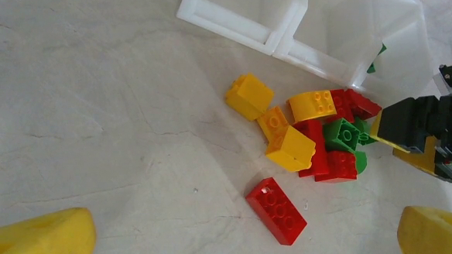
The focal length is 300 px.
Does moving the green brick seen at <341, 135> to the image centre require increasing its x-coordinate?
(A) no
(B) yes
(A) no
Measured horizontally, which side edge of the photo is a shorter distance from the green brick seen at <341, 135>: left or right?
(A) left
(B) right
(B) right
